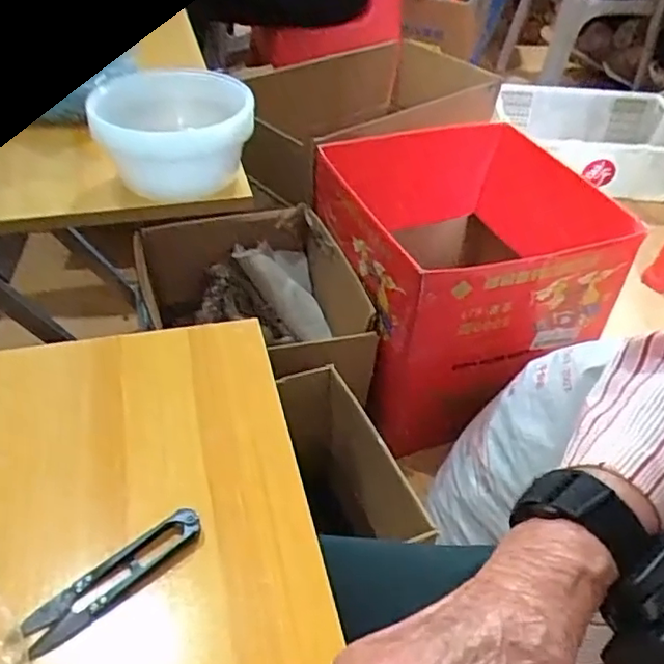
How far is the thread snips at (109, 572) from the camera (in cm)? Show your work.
Opposite edges: (28, 649), (200, 523)
Physical span ≈ 10.9 cm
Span in the image = √((200 − 28)² + (649 − 523)²) = 213 px
Focal length ≈ 660 px
Distance = focal length × physical span ÷ span in the image = 660 × 10.9 ÷ 213 = 33.8 cm
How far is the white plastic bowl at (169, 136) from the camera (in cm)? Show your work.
Opposite edges: (87, 125), (254, 125)
Physical span ≈ 15.3 cm
Span in the image = 254 − 87 = 167 px
Distance = focal length × physical span ÷ span in the image = 660 × 15.3 ÷ 167 = 60.5 cm
